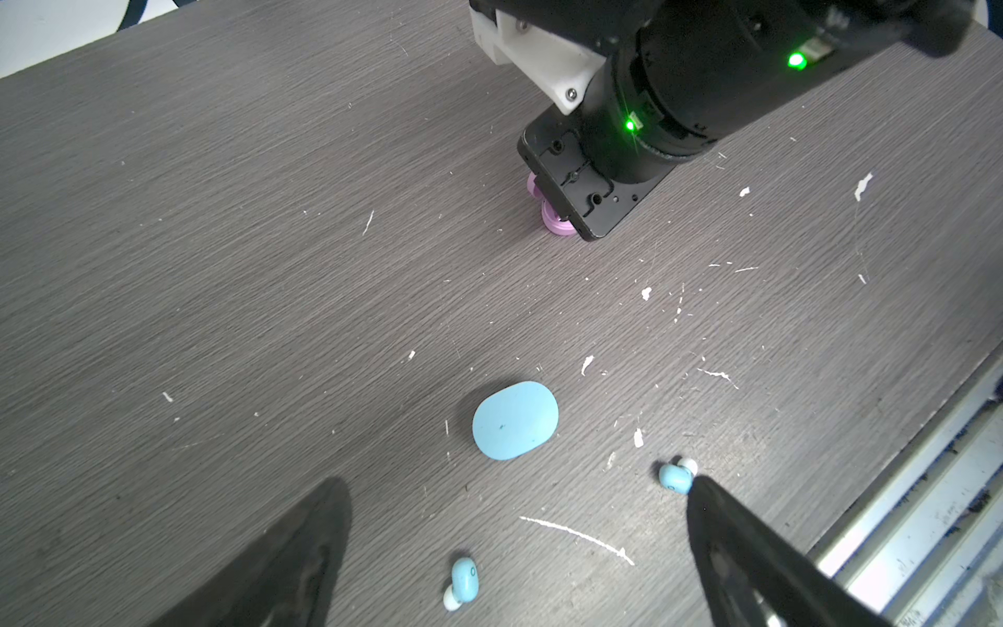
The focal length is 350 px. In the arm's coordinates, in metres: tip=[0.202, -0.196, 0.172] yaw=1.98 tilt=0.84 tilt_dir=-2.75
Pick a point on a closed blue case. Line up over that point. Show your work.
Closed blue case: pixel (514, 420)
Going straight down, the gripper lands at: (507, 467)
Offset right in the picture ≈ 0.004 m
Offset up in the picture ≈ 0.028 m
Picture right, in the arm's axes = (cos(yaw), sin(yaw)) = (cos(1.98), sin(1.98)) = (-0.398, 0.917)
Picture up, in the arm's axes = (-sin(yaw), cos(yaw)) = (-0.917, -0.398)
Move = offset right × picture right + offset up × picture up = 0.004 × (-0.398, 0.917) + 0.028 × (-0.917, -0.398) = (-0.027, -0.007) m
Target = tip + move = (0.202, -0.196) + (-0.027, -0.007) = (0.175, -0.203) m
Distance to move = √((-0.027)² + (-0.007)²) = 0.028 m
Lined up before the move (within 0.02 m)? 0.028 ≥ 0.02, so no
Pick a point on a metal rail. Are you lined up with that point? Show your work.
Metal rail: pixel (922, 515)
Going straight down, the gripper lands at: (507, 467)
Offset right in the picture ≈ 0.286 m
Offset up in the picture ≈ -0.031 m
Picture right, in the arm's axes = (cos(yaw), sin(yaw)) = (cos(1.98), sin(1.98)) = (-0.398, 0.917)
Picture up, in the arm's axes = (-sin(yaw), cos(yaw)) = (-0.917, -0.398)
Move = offset right × picture right + offset up × picture up = 0.286 × (-0.398, 0.917) + (-0.031) × (-0.917, -0.398) = (-0.085, 0.275) m
Target = tip + move = (0.202, -0.196) + (-0.085, 0.275) = (0.117, 0.079) m
Distance to move = √((-0.085)² + 0.275²) = 0.288 m
Lined up (within 0.02 m)? 0.288 ≥ 0.02, so no
